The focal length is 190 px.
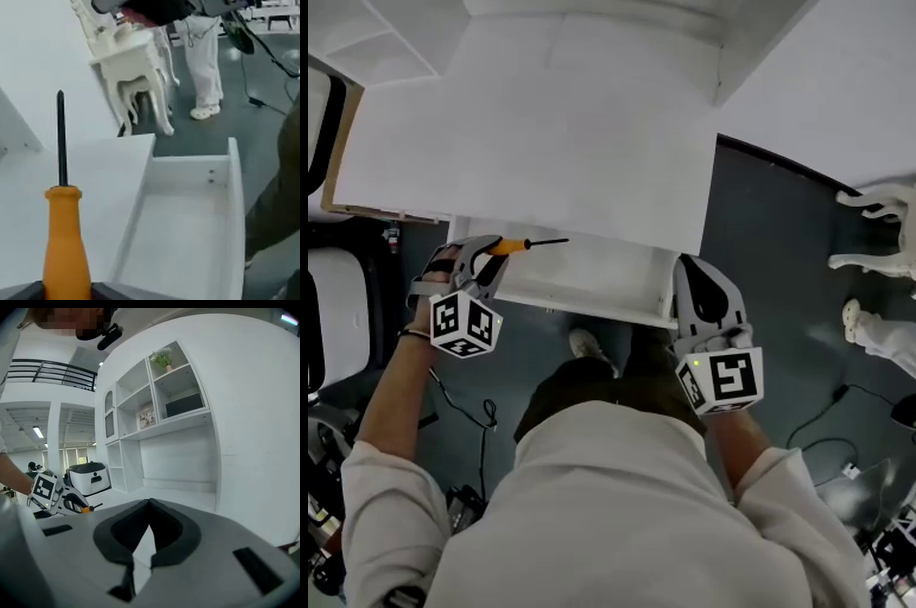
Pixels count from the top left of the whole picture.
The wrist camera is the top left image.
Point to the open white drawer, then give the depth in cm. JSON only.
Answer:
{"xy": [181, 220], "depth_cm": 42.0}

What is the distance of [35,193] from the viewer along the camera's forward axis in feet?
1.28

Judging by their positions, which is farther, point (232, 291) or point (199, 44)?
point (199, 44)

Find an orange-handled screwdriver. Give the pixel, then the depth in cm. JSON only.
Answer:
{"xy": [67, 273], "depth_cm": 8.4}

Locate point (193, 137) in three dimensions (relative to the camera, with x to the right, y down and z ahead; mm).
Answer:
(350, -101, 1714)

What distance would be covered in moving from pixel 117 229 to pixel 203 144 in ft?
4.71

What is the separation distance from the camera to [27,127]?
50.3cm

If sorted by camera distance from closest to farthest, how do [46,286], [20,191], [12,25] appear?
1. [46,286]
2. [20,191]
3. [12,25]

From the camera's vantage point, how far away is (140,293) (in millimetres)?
85

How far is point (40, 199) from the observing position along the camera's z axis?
36.9cm

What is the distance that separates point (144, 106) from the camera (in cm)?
220.6

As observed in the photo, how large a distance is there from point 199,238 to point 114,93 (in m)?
1.41

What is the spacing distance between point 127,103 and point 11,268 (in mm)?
1757

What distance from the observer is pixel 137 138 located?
1.508 feet

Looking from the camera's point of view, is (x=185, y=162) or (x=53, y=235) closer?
(x=53, y=235)

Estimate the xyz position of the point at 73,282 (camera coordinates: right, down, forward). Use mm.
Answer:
(-36, 71, 83)

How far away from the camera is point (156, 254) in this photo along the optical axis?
1.194 feet

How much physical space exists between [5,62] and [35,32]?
0.33 m

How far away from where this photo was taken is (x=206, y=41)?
1527mm
